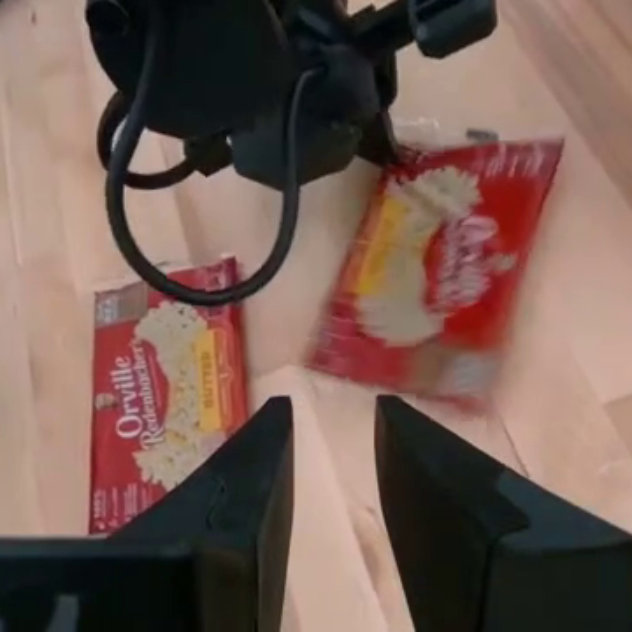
What is the lateral distance, with direction, from the gripper tips to the popcorn bag at (413, 332)?
58mm right

Advance the TCP 100mm along its approach direction: would it remain short of the popcorn bag at (413, 332)?
yes

